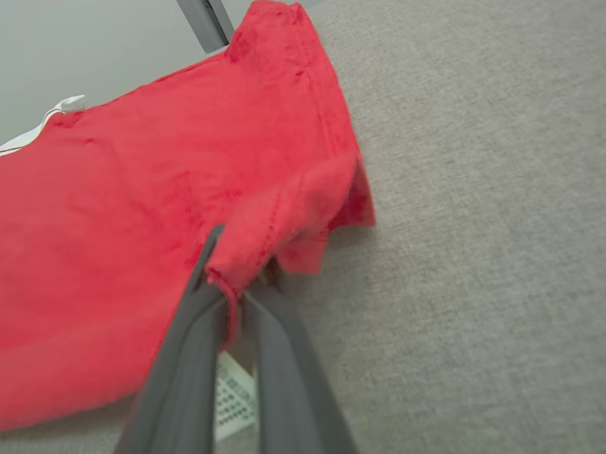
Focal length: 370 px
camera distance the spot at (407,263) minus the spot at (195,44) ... -0.45 meters
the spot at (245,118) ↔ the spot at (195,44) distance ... 0.47 meters
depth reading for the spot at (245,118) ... 0.23 meters
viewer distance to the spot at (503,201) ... 0.16 meters
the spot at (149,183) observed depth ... 0.21 meters
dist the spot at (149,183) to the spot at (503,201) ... 0.18 meters
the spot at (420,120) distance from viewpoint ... 0.19 meters
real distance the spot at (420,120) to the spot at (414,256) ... 0.08 meters
